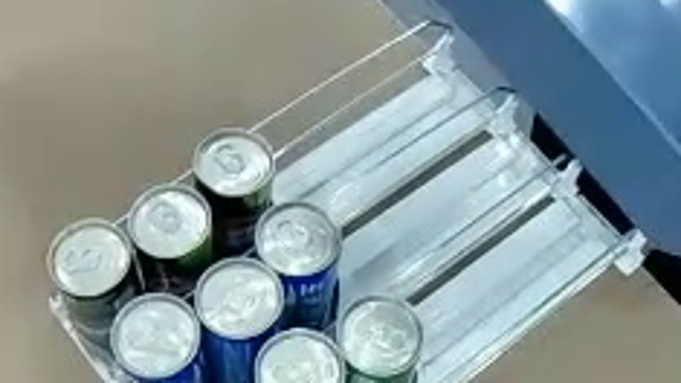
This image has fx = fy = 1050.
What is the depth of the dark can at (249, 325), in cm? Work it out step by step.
True size: about 4.2 cm
Edges: (204, 331), (276, 322)
Size in pixels = sqrt((276 - 204)^2 + (331 - 322)^2) = 73 px
Distance = focal length * true size / size in pixels = 1050 * 4.2 / 73 = 60.4 cm
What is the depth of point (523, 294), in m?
0.783
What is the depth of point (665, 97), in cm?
64.0
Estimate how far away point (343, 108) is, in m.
0.828
